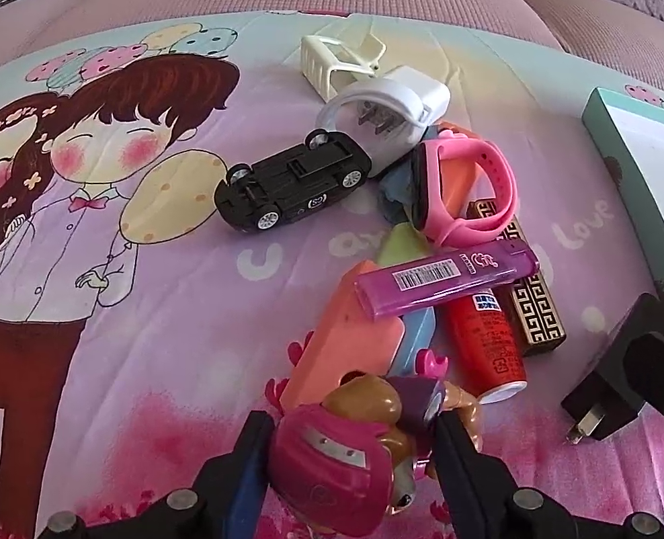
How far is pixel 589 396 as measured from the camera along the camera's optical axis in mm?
133

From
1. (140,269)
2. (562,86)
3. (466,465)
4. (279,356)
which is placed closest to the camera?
(466,465)

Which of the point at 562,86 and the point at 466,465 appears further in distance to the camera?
the point at 562,86

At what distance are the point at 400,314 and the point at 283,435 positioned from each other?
0.07 meters

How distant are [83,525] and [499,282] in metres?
0.16

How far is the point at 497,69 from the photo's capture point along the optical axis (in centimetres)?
29.4

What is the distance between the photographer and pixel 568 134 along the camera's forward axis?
25.2 cm

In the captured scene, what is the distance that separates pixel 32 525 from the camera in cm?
11.3

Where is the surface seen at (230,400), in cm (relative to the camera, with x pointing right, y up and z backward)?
(-4.0, -5.0, -15.0)

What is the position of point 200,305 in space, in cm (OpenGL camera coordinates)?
(-5.8, -1.5, -17.4)

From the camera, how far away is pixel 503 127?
250 millimetres

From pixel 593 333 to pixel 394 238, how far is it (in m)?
0.11

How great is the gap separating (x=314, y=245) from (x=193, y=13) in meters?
0.37

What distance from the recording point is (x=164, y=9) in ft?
1.31

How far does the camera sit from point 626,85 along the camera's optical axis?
31.7 cm

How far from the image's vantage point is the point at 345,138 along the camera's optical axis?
20.3 cm

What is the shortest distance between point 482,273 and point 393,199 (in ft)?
0.20

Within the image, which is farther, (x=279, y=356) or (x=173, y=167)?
(x=173, y=167)

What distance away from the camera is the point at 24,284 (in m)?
0.18

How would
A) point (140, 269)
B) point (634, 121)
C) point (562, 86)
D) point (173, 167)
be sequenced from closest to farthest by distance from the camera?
1. point (140, 269)
2. point (173, 167)
3. point (634, 121)
4. point (562, 86)

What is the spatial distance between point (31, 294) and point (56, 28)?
50.3cm

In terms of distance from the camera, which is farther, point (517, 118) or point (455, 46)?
point (455, 46)

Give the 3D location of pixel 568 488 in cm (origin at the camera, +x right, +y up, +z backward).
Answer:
(9.5, -8.5, -12.8)
